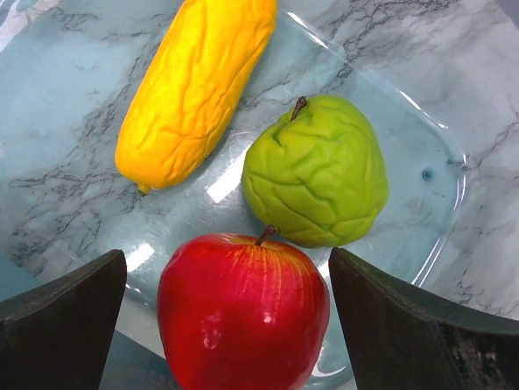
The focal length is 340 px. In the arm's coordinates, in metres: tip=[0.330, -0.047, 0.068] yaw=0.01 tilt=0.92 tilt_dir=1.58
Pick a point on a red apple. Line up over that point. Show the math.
Red apple: at (243, 320)
Spot straight below the gripper: (227, 257)
Gap right in the picture ≈ 0.007 m
Gap up in the picture ≈ -0.020 m
Picture right, in the arm's axes = (cos(yaw), sin(yaw)) = (cos(0.01), sin(0.01)) = (1.000, 0.010)
Picture up, in the arm's axes = (-sin(yaw), cos(yaw)) = (-0.010, 1.000)
Move = gap right × picture right + gap up × picture up = 0.007 × (1.000, 0.010) + (-0.020) × (-0.010, 1.000) = (0.007, -0.020) m
New position = tip + move = (0.330, -0.047) + (0.007, -0.020) = (0.337, -0.067) m
Length of the move = √(0.007² + (-0.020)²) = 0.021 m
Lined up to begin with (within 0.02 m)? 0.021 ≥ 0.02, so no
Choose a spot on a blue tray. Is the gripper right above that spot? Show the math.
Blue tray: at (38, 131)
Spot straight below the gripper: (227, 257)
Gap right in the picture ≈ -0.114 m
Gap up in the picture ≈ 0.071 m
Picture right, in the arm's axes = (cos(yaw), sin(yaw)) = (cos(0.01), sin(0.01)) = (1.000, 0.010)
Picture up, in the arm's axes = (-sin(yaw), cos(yaw)) = (-0.010, 1.000)
Move = gap right × picture right + gap up × picture up = -0.114 × (1.000, 0.010) + 0.071 × (-0.010, 1.000) = (-0.115, 0.070) m
New position = tip + move = (0.330, -0.047) + (-0.115, 0.070) = (0.215, 0.023) m
Length of the move = √((-0.115)² + 0.070²) = 0.135 m
Lined up (within 0.02 m)? 0.135 ≥ 0.02, so no
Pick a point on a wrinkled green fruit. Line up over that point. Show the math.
Wrinkled green fruit: at (316, 171)
Spot straight below the gripper: (227, 257)
Gap right in the picture ≈ 0.036 m
Gap up in the picture ≈ 0.035 m
Picture right, in the arm's axes = (cos(yaw), sin(yaw)) = (cos(0.01), sin(0.01)) = (1.000, 0.010)
Picture up, in the arm's axes = (-sin(yaw), cos(yaw)) = (-0.010, 1.000)
Move = gap right × picture right + gap up × picture up = 0.036 × (1.000, 0.010) + 0.035 × (-0.010, 1.000) = (0.036, 0.035) m
New position = tip + move = (0.330, -0.047) + (0.036, 0.035) = (0.366, -0.012) m
Length of the move = √(0.036² + 0.035²) = 0.050 m
Lined up to begin with (within 0.02 m)? 0.050 ≥ 0.02, so no
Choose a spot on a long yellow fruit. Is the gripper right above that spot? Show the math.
Long yellow fruit: at (195, 88)
Spot straight below the gripper: (227, 257)
Gap right in the picture ≈ -0.014 m
Gap up in the picture ≈ 0.077 m
Picture right, in the arm's axes = (cos(yaw), sin(yaw)) = (cos(0.01), sin(0.01)) = (1.000, 0.010)
Picture up, in the arm's axes = (-sin(yaw), cos(yaw)) = (-0.010, 1.000)
Move = gap right × picture right + gap up × picture up = -0.014 × (1.000, 0.010) + 0.077 × (-0.010, 1.000) = (-0.015, 0.077) m
New position = tip + move = (0.330, -0.047) + (-0.015, 0.077) = (0.315, 0.030) m
Length of the move = √((-0.015)² + 0.077²) = 0.078 m
Lined up (within 0.02 m)? 0.078 ≥ 0.02, so no
